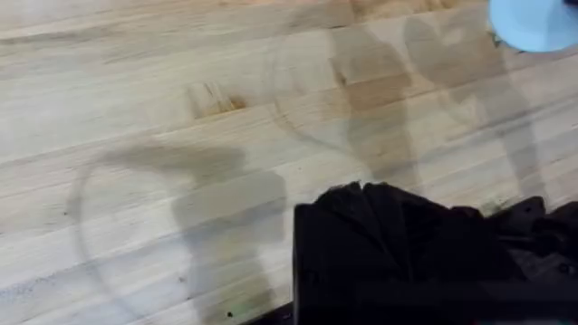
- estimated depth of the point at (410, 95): 559 mm.
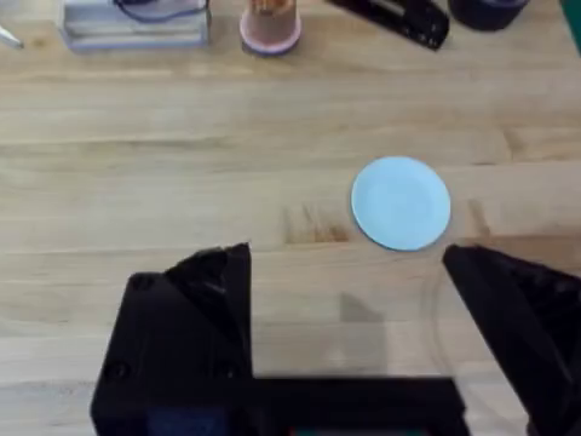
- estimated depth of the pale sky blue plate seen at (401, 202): 531 mm.
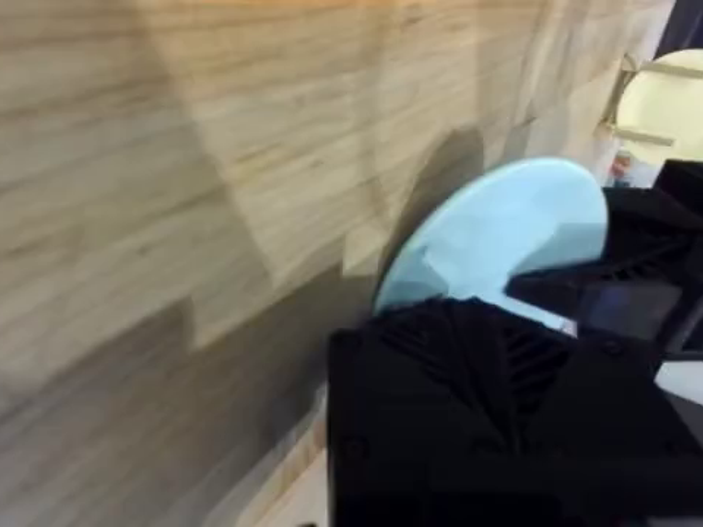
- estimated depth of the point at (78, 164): 72 mm.
